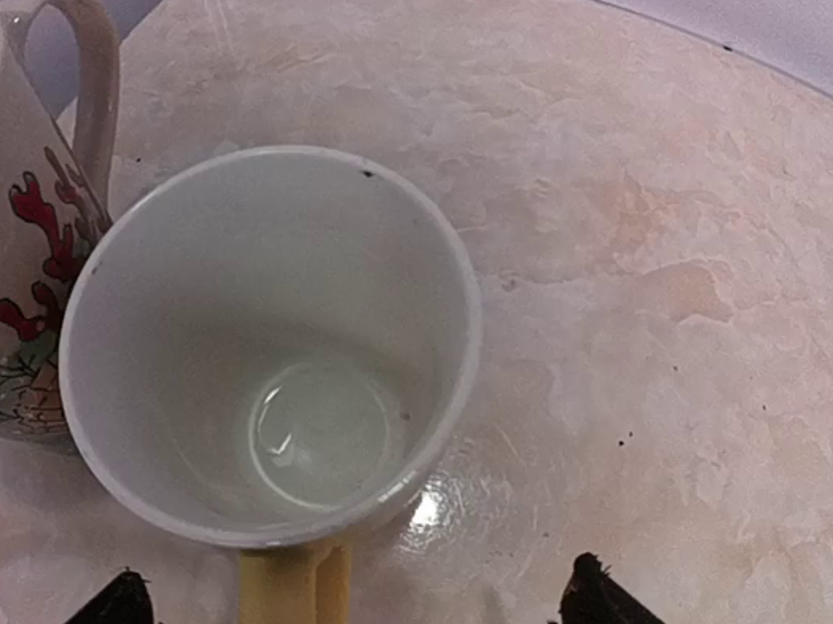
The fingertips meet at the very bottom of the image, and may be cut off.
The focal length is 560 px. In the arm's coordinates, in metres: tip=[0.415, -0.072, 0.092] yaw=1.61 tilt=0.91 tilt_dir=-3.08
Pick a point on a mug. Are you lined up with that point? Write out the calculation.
Mug: pixel (273, 325)
Going straight down, the gripper lands at: (368, 589)
Error right in the image ≈ -0.025 m
Error up in the image ≈ 0.078 m
Image right, in the arm's axes = (cos(yaw), sin(yaw)) = (cos(1.61), sin(1.61)) = (-0.039, 0.999)
Image up, in the arm's axes = (-sin(yaw), cos(yaw)) = (-0.999, -0.039)
Move = error right × image right + error up × image up = -0.025 × (-0.039, 0.999) + 0.078 × (-0.999, -0.039) = (-0.077, -0.028) m
New position = tip + move = (0.415, -0.072) + (-0.077, -0.028) = (0.338, -0.100) m
Distance to move = √((-0.077)² + (-0.028)²) = 0.082 m
Lined up (within 0.02 m)? 0.082 ≥ 0.02, so no
